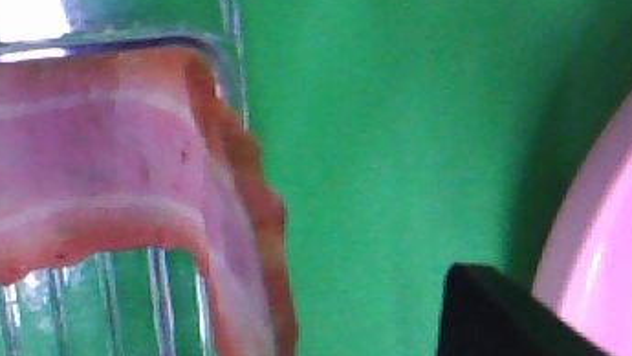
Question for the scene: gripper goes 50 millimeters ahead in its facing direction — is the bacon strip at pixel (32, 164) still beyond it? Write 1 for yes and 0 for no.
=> 1
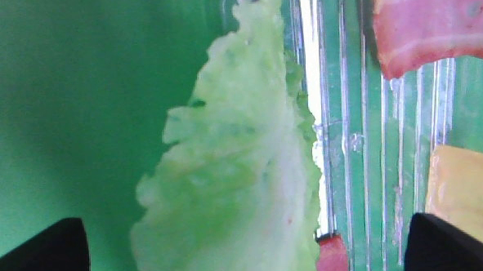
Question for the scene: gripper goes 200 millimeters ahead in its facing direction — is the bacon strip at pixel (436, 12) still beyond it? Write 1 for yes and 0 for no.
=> 0
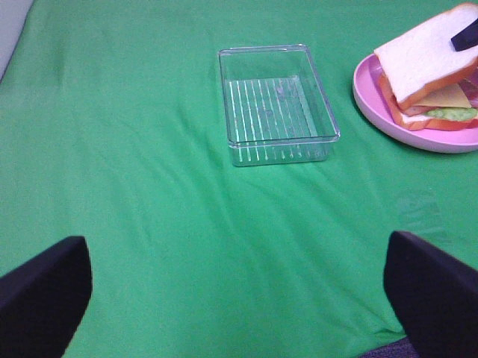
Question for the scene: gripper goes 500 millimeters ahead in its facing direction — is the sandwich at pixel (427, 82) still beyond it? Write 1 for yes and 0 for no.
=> 0
